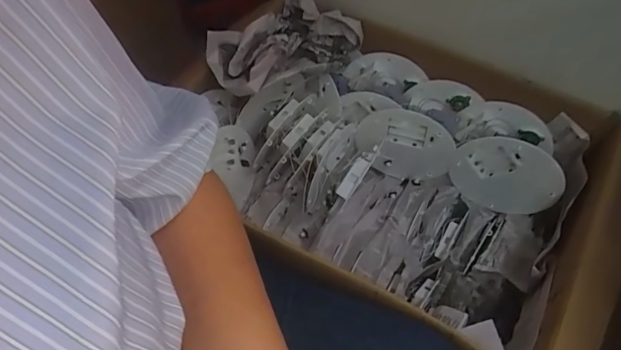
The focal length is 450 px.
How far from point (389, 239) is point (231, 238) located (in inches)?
16.43

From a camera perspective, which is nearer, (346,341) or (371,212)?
(346,341)

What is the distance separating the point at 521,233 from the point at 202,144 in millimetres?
527

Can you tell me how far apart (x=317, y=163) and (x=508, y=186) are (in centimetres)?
27.3

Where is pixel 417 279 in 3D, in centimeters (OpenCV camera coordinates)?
(15.2, 14.9, 63.6)

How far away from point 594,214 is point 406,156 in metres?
0.27

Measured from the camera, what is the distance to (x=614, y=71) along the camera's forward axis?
0.71m

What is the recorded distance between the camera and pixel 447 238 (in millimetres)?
670

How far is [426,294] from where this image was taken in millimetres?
626

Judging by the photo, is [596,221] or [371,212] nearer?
[596,221]

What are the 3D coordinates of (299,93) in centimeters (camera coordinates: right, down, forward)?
(-1.8, -13.2, 72.0)

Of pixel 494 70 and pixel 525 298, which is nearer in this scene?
pixel 525 298

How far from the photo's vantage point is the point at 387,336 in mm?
411

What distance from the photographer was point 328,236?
2.278ft

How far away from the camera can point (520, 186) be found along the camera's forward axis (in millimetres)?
618

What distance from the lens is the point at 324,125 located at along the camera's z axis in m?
0.67

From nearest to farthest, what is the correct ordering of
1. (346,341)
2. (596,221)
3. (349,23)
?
(346,341) → (596,221) → (349,23)

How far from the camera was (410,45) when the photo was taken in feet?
2.18

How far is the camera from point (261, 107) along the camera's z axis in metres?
0.69

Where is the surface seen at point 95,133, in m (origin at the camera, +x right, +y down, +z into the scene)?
(-0.272, -0.052, 0.565)

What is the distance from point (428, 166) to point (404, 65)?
15.6 centimetres

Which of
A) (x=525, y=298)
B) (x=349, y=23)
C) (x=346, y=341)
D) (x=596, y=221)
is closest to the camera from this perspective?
(x=346, y=341)

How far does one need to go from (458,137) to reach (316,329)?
39.3 centimetres
